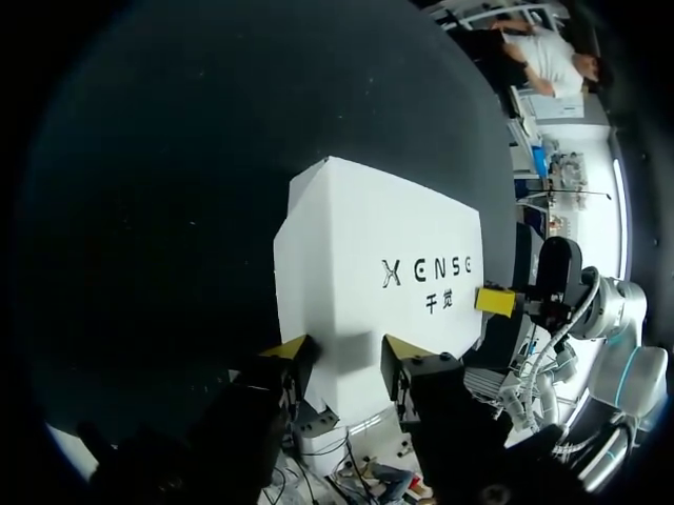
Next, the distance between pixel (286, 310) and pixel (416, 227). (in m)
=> Looks like 0.099m.
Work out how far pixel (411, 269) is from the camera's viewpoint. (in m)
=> Its depth is about 0.140m.
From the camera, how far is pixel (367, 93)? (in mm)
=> Roughly 158mm.
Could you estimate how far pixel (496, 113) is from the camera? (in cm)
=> Pixel (496, 113) sits about 41.9cm away.
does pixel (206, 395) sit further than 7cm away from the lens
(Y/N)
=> Y
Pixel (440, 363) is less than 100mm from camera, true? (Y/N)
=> Y
